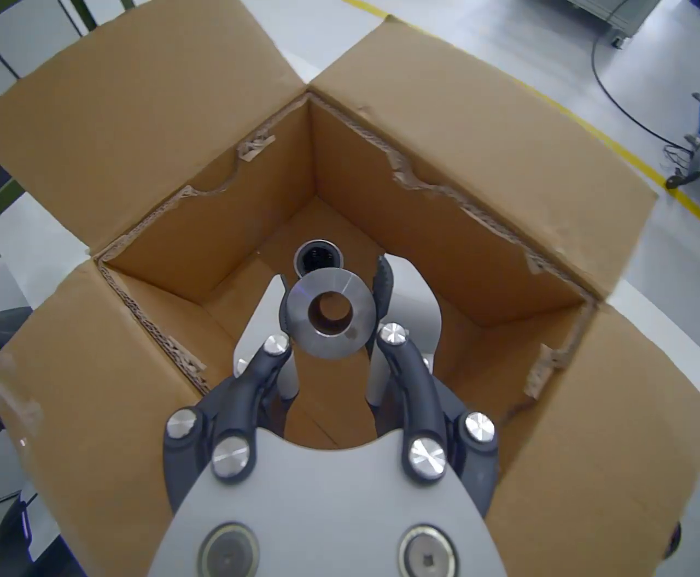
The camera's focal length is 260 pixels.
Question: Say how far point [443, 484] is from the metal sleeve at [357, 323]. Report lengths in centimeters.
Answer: approximately 5.5 centimetres

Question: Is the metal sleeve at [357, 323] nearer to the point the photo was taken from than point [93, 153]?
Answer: yes

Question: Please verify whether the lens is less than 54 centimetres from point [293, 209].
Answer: yes

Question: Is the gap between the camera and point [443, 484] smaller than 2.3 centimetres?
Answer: no

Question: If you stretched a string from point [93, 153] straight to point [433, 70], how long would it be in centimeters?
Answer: approximately 28.4 centimetres

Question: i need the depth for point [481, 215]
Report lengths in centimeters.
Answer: approximately 20.1 centimetres

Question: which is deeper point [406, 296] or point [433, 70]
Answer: point [433, 70]

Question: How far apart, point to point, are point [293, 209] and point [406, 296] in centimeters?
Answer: approximately 29.1 centimetres

